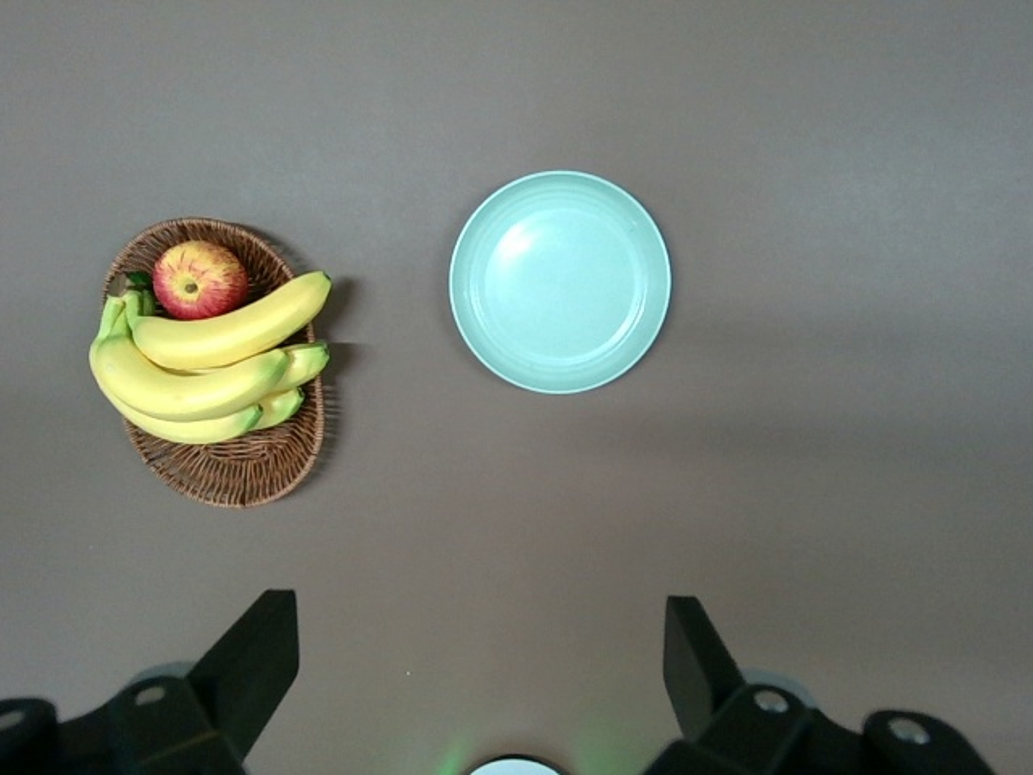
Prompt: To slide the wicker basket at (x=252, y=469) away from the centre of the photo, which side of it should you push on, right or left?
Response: right

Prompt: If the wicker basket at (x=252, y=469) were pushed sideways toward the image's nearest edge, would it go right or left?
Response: left

